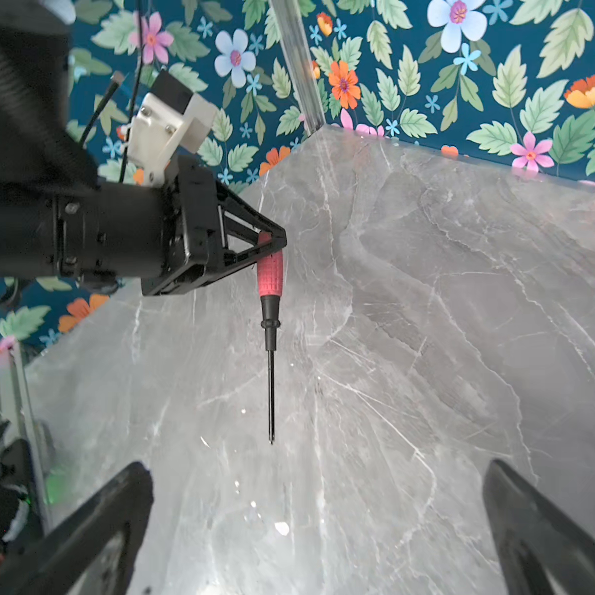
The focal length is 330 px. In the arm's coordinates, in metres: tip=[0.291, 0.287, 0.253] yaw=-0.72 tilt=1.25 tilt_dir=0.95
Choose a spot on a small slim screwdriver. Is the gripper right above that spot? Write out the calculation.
Small slim screwdriver: at (269, 309)
Where the gripper would land: (400, 571)
Offset right in the image ≈ -0.061 m
Offset up in the image ≈ 0.149 m
Image right, in the arm's axes = (cos(yaw), sin(yaw)) = (cos(-0.72), sin(-0.72)) = (0.752, -0.659)
Image up, in the arm's axes = (-sin(yaw), cos(yaw)) = (0.659, 0.752)
Move = offset right · image right + offset up · image up = -0.061 · (0.752, -0.659) + 0.149 · (0.659, 0.752) = (0.052, 0.152) m
Target = tip + move = (0.291, 0.287) + (0.052, 0.152) = (0.343, 0.439) m
Length of the move = √(0.052² + 0.152²) = 0.161 m
Lined up (within 0.02 m)? 0.161 ≥ 0.02, so no
